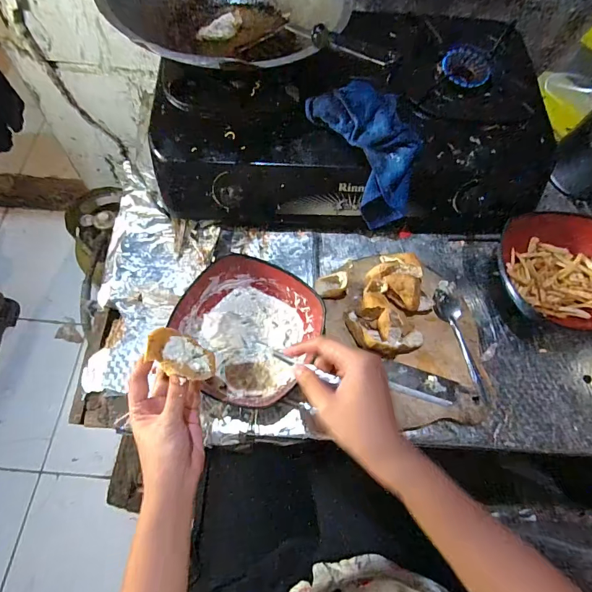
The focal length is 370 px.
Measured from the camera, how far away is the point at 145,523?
0.329m

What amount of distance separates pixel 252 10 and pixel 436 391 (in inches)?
24.10

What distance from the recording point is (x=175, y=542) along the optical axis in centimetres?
33.4

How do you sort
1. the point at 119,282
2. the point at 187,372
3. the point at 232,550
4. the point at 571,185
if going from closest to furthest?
the point at 187,372 < the point at 232,550 < the point at 119,282 < the point at 571,185

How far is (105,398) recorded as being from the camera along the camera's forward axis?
1.568ft

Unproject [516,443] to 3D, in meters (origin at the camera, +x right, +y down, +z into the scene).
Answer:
(0.290, 0.193, 0.483)

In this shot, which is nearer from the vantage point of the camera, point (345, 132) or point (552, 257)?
point (345, 132)

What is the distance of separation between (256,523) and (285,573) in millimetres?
67

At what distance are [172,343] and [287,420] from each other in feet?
0.628

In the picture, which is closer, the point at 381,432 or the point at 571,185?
the point at 381,432

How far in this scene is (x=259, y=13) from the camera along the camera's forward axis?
1.785 ft

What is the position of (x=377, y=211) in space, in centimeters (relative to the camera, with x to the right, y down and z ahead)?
(12.1, -12.5, 54.3)

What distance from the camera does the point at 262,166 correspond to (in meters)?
0.504

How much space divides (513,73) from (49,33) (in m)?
0.894

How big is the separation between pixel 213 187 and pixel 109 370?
0.286 metres

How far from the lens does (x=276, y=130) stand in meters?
0.514

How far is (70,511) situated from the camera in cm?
98.8

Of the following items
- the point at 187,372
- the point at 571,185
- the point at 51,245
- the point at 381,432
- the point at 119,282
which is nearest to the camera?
the point at 381,432

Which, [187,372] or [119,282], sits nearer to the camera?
[187,372]

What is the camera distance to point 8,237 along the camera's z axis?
1316 millimetres

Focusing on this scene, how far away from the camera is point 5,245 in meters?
1.301

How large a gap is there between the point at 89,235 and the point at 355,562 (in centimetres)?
97.7

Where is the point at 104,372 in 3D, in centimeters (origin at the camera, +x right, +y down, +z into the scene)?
(-25.4, 10.1, 49.5)
